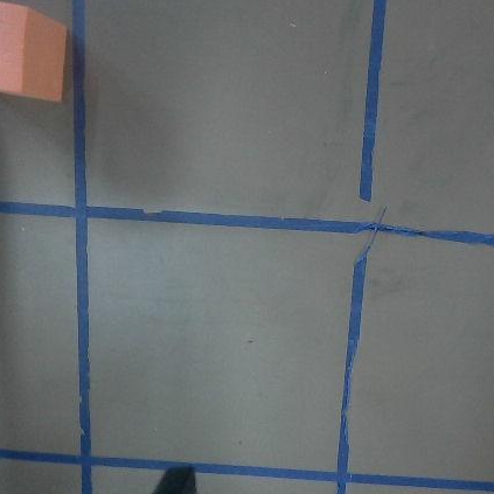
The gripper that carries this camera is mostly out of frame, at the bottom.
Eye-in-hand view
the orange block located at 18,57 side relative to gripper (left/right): left
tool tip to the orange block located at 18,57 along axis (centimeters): 24.7
